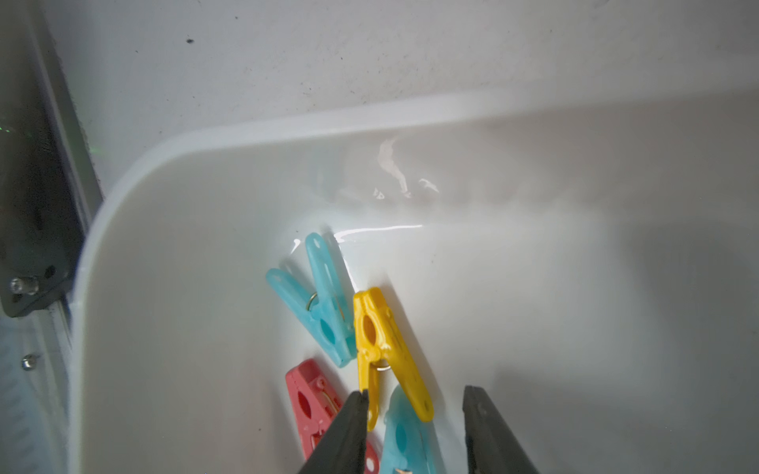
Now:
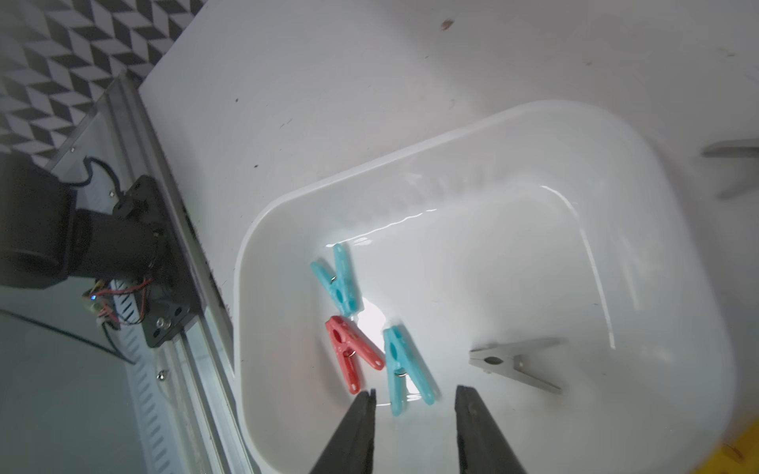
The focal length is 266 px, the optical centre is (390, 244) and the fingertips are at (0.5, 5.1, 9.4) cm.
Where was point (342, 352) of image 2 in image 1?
[310, 434]
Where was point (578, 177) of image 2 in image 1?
out of view
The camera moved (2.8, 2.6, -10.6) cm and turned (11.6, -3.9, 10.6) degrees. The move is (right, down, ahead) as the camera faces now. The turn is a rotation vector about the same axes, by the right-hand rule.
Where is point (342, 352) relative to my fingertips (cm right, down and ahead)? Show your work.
Match in image 1: (310, 434)
Lens distortion: small
Without the rotation = (310, 434) rotated by (-11.6, 3.9, -10.6) degrees = (364, 539)
Disparity in y = 539 - 352 = 187 px
Pixels from centre = 539 - 244 = 295 px
Depth = (focal length * move down - pixels from centre * move ahead) / disparity = (266 * 2.6 - 295 * (-10.6)) / 187 = (691.6 - (-3127)) / 187 = 3818.6 / 187 = 20.4 cm
Right of the camera ~ -3.7 cm
Down from the camera ~ 7.7 cm
Offset = (right, down, depth) - fingertips = (-3.7, 7.7, 20.4) - (0.5, 5.1, 9.4) = (-4.2, 2.6, 11.0) cm
If I closed now, would that point be between the fingertips? no
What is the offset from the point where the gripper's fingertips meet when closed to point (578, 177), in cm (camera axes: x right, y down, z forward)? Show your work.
Match in image 1: out of view, so can't triangulate
Estimated depth ~ 16.5 cm
Right of the camera ~ 11.6 cm
Down from the camera ~ -3.9 cm
Offset = (right, down, depth) - fingertips = (11.6, -3.9, 16.5) - (0.5, 5.1, 9.4) = (11.1, -9.0, 7.1) cm
If I closed now, would that point be between the fingertips? no
